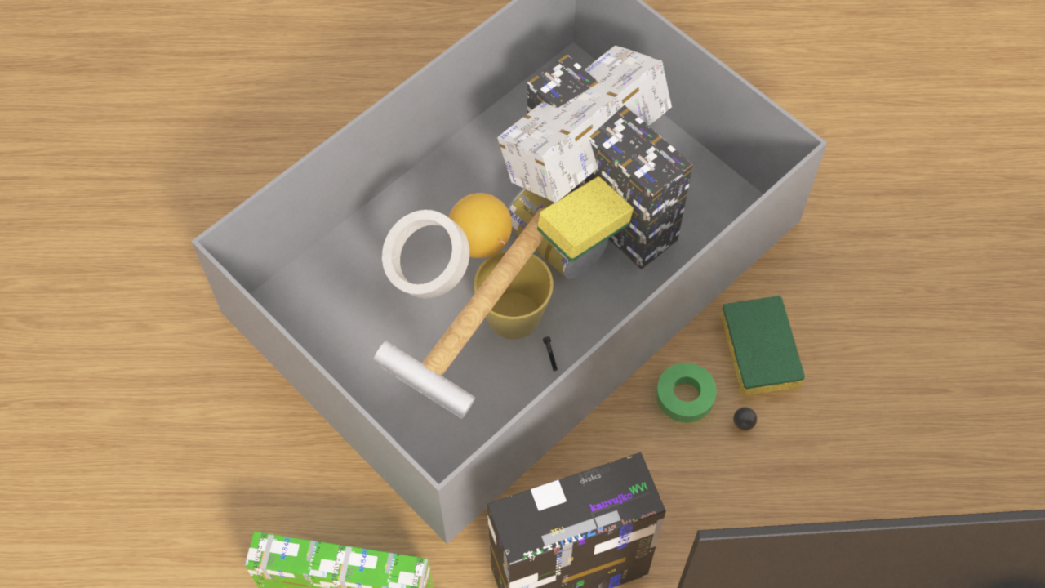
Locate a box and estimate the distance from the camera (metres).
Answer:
(565,131), 1.516 metres

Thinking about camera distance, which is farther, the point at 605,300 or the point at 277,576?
the point at 605,300

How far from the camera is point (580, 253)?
1.531 m

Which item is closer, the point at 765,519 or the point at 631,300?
the point at 765,519

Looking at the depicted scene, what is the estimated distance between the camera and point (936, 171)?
1717 millimetres

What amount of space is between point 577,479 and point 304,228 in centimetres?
52.0

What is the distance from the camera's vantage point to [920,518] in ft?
3.291

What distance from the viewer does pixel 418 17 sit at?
6.022ft

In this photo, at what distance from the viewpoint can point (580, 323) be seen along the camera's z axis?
5.280 ft

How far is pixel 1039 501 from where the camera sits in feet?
4.944

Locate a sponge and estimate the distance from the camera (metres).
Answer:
(584, 219), 1.526 metres

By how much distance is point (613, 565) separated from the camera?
4.536ft

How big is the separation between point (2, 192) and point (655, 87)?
0.832 meters

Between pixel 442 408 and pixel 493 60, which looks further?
pixel 493 60

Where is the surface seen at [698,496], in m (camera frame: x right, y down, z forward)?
(0.197, 0.227, 1.509)

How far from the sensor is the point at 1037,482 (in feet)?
4.979

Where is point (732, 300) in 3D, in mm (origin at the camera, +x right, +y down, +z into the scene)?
(254, 7, 1628)

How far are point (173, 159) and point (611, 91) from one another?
22.82 inches

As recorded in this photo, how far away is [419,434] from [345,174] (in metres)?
0.324
